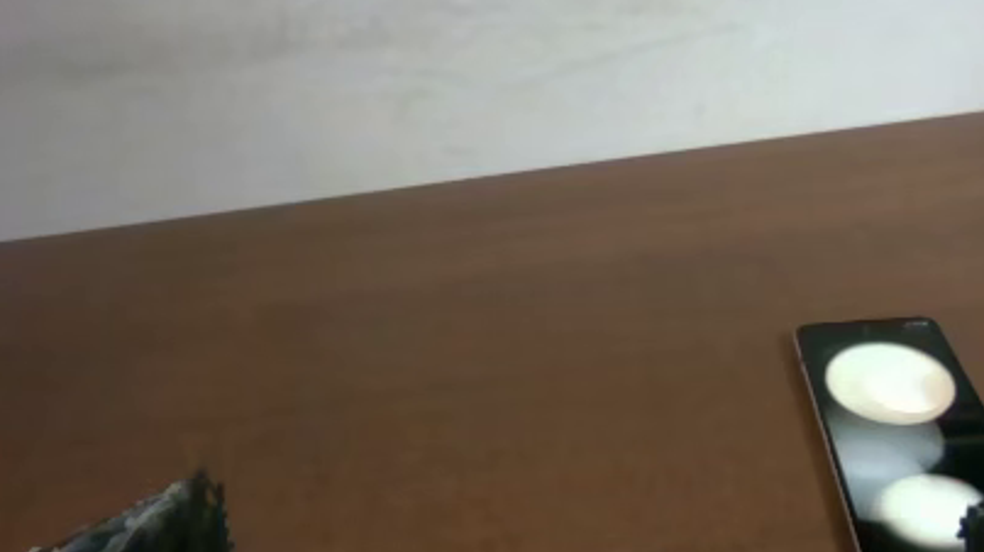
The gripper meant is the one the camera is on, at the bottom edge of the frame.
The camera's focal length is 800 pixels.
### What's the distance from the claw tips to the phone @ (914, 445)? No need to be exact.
0.27 m.

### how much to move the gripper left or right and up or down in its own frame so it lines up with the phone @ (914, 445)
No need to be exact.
0.13 m right / 0.14 m down.

